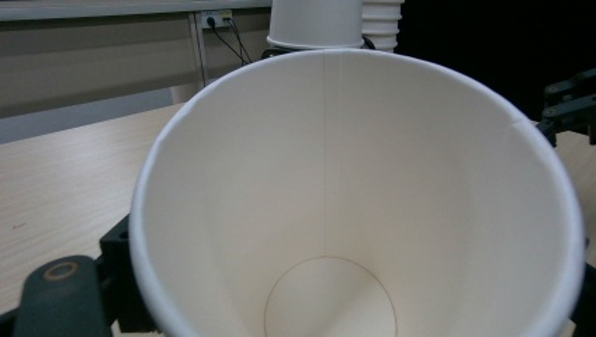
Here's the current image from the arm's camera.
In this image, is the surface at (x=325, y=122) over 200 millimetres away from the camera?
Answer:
no
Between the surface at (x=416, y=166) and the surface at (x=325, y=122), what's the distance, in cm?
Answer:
3.5
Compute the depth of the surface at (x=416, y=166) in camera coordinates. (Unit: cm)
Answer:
10.2
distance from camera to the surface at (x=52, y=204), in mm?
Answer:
283
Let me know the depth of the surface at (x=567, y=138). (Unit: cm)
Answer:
40.6
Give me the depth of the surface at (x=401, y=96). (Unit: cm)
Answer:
9.7
